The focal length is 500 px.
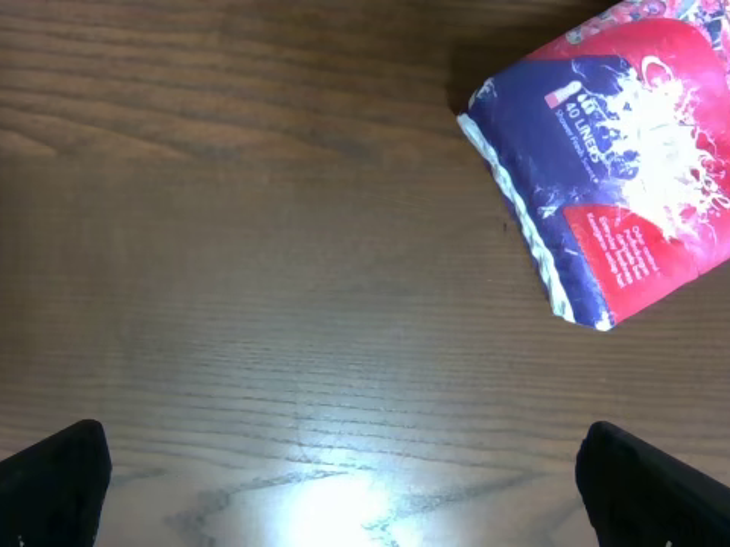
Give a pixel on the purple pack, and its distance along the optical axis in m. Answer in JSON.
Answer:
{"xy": [642, 145], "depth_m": 0.225}

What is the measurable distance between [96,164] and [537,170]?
234mm

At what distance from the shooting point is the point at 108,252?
274mm

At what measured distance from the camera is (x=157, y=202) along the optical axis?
27.4cm

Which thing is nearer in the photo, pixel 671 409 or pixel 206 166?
pixel 206 166

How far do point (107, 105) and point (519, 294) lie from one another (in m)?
0.26

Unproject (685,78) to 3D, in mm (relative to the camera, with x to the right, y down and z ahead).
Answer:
(146, -89, 230)

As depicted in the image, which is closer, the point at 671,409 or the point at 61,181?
the point at 61,181

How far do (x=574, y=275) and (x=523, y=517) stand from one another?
0.509ft

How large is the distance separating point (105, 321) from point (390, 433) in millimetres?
177

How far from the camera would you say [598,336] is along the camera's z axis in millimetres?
291

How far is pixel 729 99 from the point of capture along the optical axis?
233 millimetres

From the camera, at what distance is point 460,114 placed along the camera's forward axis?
0.25 metres

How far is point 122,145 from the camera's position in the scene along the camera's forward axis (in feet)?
0.89

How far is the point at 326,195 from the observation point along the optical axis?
278 millimetres

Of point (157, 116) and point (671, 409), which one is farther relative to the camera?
point (671, 409)

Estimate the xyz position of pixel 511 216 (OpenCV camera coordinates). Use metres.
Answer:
(0.080, -0.031, 0.275)

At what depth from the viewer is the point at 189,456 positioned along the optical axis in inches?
11.19
